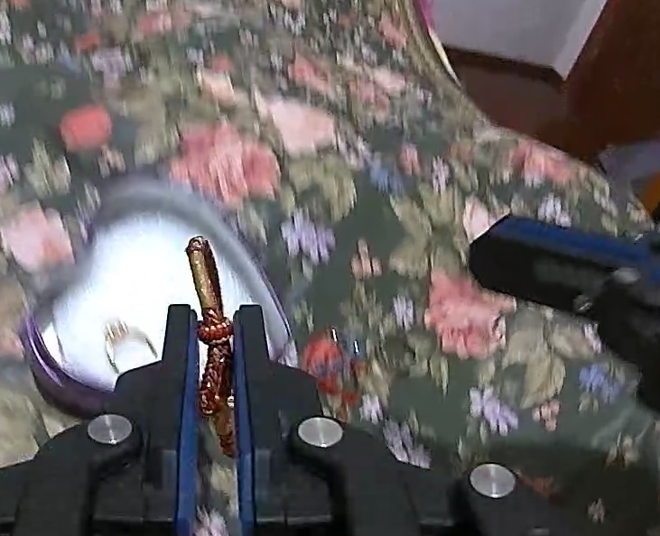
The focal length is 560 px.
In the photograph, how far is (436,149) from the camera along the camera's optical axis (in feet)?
1.223

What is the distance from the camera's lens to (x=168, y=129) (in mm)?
281

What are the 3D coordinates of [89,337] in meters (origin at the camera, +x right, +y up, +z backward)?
(-0.088, -0.028, -0.193)

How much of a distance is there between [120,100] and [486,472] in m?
0.275

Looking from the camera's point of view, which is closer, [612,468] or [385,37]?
[612,468]

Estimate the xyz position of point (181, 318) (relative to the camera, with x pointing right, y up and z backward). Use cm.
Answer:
(-3.0, -1.1, -11.0)

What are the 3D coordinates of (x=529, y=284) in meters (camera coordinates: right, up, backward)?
(0.055, -0.006, -0.146)

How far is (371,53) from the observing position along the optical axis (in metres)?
0.712

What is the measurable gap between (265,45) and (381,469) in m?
0.441

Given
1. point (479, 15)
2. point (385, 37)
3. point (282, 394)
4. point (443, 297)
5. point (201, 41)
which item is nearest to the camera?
point (282, 394)

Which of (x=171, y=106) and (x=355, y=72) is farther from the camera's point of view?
(x=355, y=72)

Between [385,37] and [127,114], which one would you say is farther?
[385,37]

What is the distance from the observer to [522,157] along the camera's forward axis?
1.348 ft

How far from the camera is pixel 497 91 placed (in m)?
2.061

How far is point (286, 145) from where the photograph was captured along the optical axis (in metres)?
0.323

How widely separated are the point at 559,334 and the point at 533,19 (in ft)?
7.038

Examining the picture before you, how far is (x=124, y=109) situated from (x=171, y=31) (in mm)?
199

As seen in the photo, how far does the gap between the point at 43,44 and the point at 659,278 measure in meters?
0.510

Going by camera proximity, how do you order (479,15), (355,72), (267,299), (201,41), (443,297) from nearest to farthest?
(267,299)
(443,297)
(201,41)
(355,72)
(479,15)

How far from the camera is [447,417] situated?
26.6 centimetres

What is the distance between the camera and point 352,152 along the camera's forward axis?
34.3 centimetres

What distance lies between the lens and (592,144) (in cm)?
206.5

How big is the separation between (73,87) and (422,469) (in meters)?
0.288
